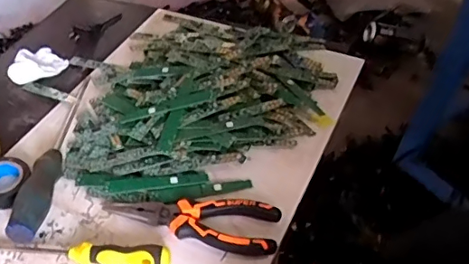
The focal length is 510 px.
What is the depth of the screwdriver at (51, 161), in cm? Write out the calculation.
Edge pixels: (90, 78), (10, 239)
Physical size across the view ≈ 18.5 cm
Size in the image = √((90 - 10)² + (239 - 78)²) = 180 px
Distance from the camera = focal length · physical size / size in the image = 510 · 18.5 / 180 = 52.4 cm
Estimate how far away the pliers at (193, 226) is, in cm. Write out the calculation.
Edge pixels: (110, 211), (270, 239)
Physical size across the view ≈ 14.9 cm
Size in the image = √((270 - 110)² + (239 - 211)²) = 162 px
Distance from the camera = focal length · physical size / size in the image = 510 · 14.9 / 162 = 46.9 cm
